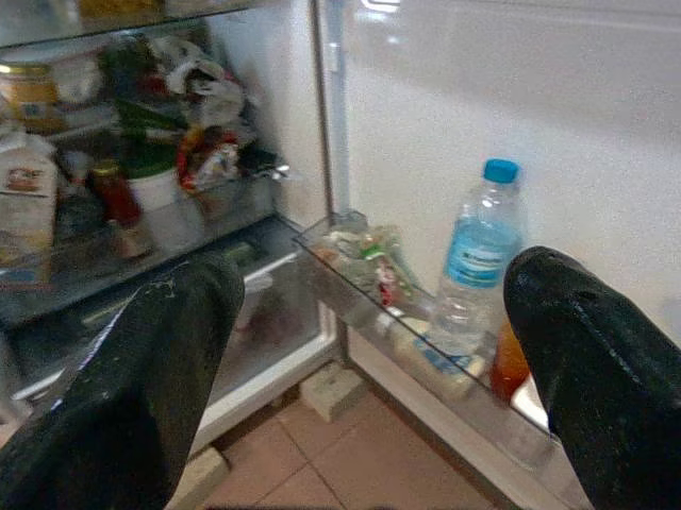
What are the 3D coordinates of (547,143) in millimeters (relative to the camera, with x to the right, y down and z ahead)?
(177, -96, 377)

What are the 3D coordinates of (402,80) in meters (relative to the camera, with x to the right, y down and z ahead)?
(0.065, -0.192, 0.477)

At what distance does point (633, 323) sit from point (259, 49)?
70.8 centimetres

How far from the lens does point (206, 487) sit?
821 mm

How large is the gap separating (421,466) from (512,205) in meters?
0.63

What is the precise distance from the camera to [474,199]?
1.408 feet

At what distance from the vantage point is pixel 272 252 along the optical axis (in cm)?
79.1

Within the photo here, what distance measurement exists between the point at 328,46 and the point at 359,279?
11.60 inches

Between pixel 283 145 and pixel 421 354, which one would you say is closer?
pixel 421 354

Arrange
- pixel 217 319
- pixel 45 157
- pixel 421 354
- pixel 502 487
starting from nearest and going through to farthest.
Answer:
pixel 217 319 → pixel 421 354 → pixel 45 157 → pixel 502 487

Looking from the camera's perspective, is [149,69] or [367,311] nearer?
[367,311]

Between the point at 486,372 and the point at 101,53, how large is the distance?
73.8 centimetres

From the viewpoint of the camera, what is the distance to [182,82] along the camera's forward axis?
68.1cm

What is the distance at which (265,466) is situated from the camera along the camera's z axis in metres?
0.86

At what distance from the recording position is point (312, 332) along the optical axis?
92.4 cm

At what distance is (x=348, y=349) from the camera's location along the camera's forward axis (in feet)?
2.96

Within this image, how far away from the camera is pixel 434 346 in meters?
0.50
